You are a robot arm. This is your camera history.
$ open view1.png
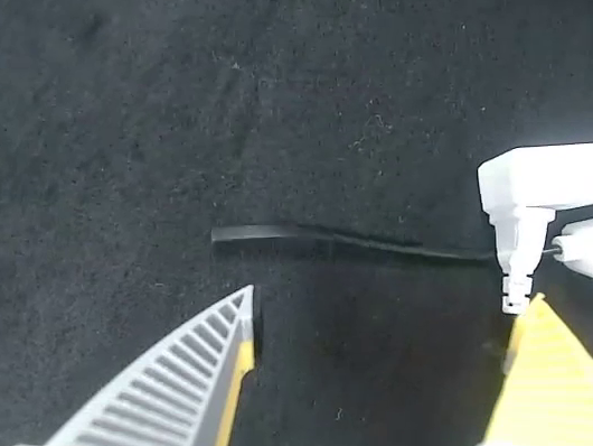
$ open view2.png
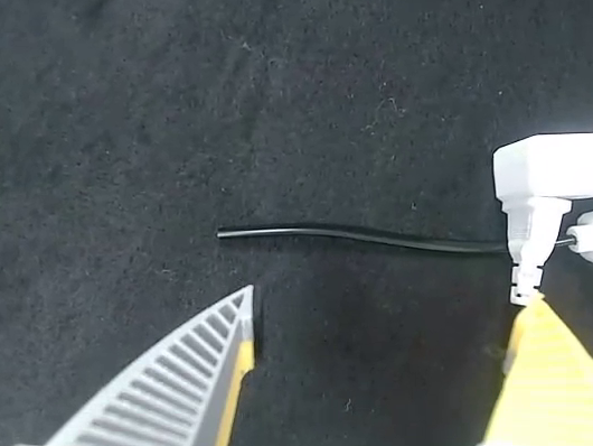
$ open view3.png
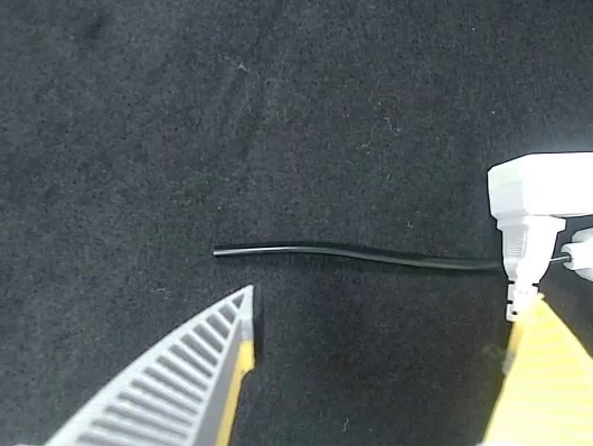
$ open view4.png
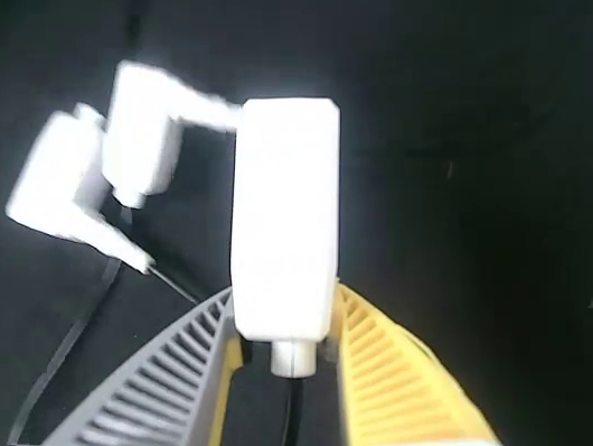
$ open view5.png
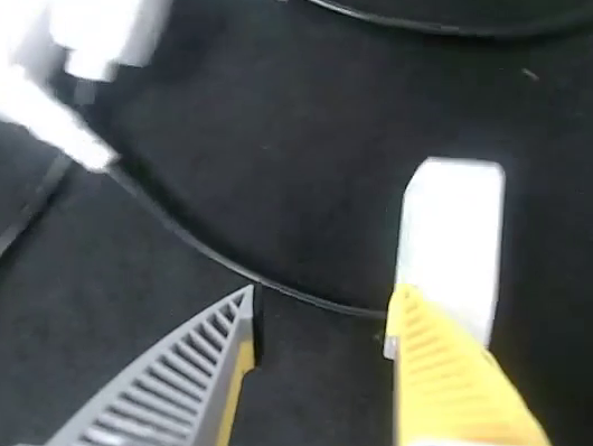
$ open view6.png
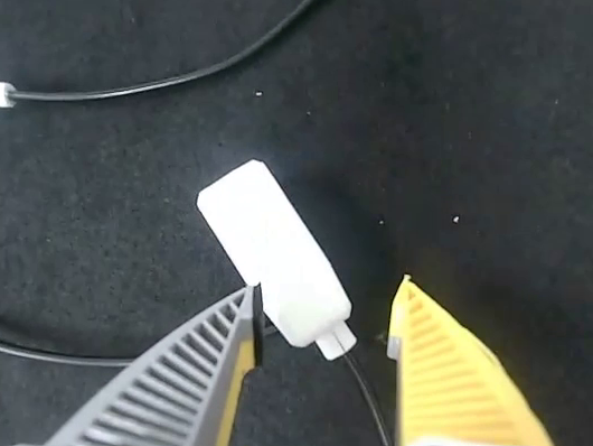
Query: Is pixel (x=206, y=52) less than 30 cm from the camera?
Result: yes
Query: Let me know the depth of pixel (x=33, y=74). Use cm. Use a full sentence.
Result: In this image, the depth of pixel (x=33, y=74) is roughly 17.5 cm.
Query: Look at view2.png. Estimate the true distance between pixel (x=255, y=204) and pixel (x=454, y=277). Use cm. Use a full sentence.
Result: The real-world distance between pixel (x=255, y=204) and pixel (x=454, y=277) is approximately 7.7 cm.
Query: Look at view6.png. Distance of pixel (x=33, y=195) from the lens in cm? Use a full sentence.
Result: Pixel (x=33, y=195) sits 17.0 cm from the camera.
